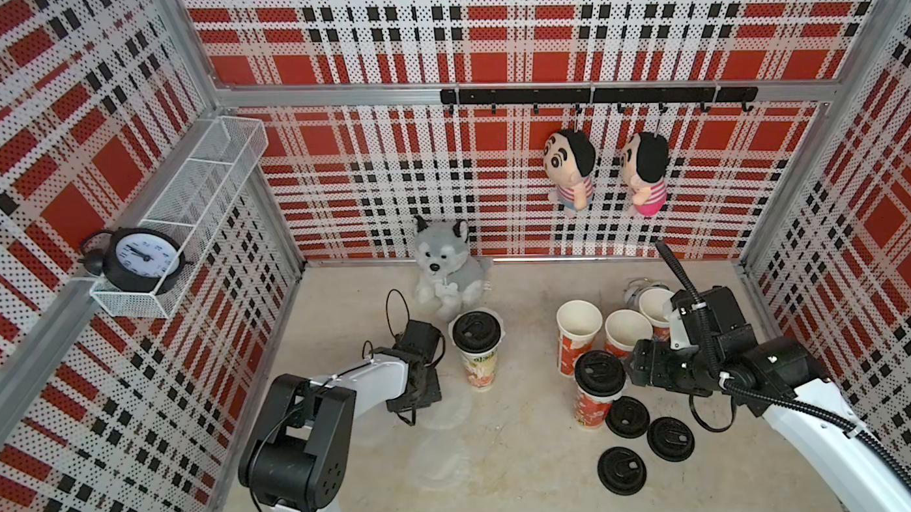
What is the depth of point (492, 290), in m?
1.18
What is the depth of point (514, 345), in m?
1.10
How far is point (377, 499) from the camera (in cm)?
85.7
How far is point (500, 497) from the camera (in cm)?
86.0
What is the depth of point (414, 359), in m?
0.73
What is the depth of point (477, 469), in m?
0.89
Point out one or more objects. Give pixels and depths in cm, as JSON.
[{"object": "red paper cup front", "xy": [590, 410], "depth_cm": 86.8}, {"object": "white wire basket shelf", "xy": [153, 270], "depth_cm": 65.4}, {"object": "grey white husky plush", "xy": [450, 275], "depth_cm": 104.4}, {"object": "black round clock", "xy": [139, 260], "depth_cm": 65.3}]
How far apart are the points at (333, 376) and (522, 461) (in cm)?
47.0
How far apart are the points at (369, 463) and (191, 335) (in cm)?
40.0
